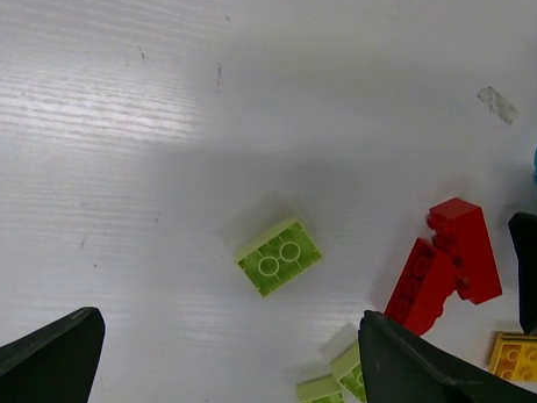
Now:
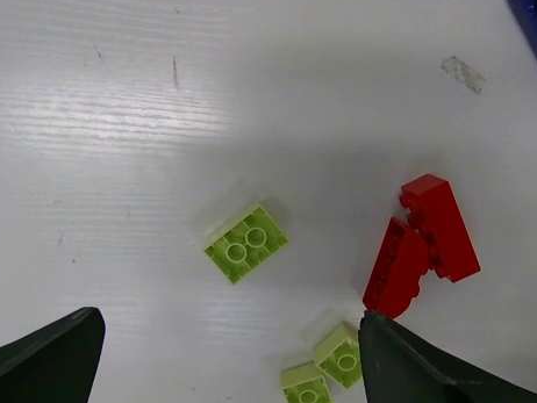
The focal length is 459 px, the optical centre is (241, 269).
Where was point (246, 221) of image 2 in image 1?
[282, 235]
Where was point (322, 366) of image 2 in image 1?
[342, 381]
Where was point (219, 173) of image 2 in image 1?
[254, 184]
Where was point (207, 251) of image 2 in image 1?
[240, 263]
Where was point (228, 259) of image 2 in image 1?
[260, 272]
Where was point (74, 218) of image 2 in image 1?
[101, 222]
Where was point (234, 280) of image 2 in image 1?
[264, 293]
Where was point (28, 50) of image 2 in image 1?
[67, 44]
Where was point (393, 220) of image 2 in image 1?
[419, 240]
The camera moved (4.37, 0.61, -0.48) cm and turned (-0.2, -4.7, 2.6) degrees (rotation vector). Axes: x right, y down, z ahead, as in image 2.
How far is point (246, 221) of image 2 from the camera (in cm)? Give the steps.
In image 1: (282, 235)
Lens distortion: small
Without the rotation = (282, 235) rotated by (0.2, 4.7, -2.6) degrees = (319, 230)
Parallax in x = 319 - 246 = 73 px
Pixels from centre = 319 - 241 = 78 px
Depth = (focal length × move right - pixels from centre × move ahead) / parallax = (459 × 4.37 - 78 × (-0.48)) / 73 = (2005.83 - (-37.44)) / 73 = 2043.27 / 73 = 28.0 cm
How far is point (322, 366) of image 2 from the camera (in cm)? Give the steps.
In image 1: (342, 381)
Lens distortion: small
Without the rotation = (342, 381) rotated by (0.2, 4.7, -2.6) degrees = (387, 376)
Parallax in x = 387 - 322 = 65 px
Pixels from centre = 387 - 241 = 146 px
Depth = (focal length × move right - pixels from centre × move ahead) / parallax = (459 × 4.37 - 146 × (-0.48)) / 65 = (2005.83 - (-70.08)) / 65 = 2075.91 / 65 = 31.9 cm
